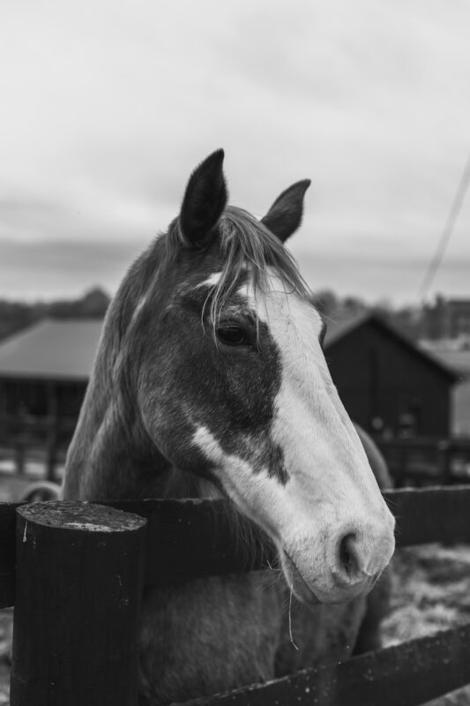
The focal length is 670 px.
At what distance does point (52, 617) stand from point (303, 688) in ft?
3.24

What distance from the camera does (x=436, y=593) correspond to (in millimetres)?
6273

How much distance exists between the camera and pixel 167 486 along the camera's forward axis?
2.36 m

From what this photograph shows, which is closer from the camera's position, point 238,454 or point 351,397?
point 238,454

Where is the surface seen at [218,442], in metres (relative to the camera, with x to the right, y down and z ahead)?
(-0.05, 0.25, 1.84)

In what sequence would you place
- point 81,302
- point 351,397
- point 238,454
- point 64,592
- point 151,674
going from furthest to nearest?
point 81,302, point 351,397, point 151,674, point 238,454, point 64,592

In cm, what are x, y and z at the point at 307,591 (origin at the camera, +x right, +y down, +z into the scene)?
(18, 58, 164)

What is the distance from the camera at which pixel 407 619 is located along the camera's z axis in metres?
5.39

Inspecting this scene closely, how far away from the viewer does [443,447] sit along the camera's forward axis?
10508 millimetres

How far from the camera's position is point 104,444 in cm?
226

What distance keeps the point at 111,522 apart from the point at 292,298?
2.66 ft

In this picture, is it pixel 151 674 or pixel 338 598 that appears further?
pixel 151 674

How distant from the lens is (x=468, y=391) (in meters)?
30.4

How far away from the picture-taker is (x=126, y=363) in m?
2.21

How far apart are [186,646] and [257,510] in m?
0.74

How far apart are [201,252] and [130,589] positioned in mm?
1008

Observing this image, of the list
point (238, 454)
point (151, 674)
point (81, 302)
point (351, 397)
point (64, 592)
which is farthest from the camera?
point (81, 302)

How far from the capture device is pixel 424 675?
97.7 inches

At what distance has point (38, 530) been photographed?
4.94ft

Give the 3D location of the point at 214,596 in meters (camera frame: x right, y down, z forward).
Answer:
(-0.07, 0.86, 2.37)

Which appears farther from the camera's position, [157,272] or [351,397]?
[351,397]

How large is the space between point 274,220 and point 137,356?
2.56 feet

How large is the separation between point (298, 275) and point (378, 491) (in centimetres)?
71
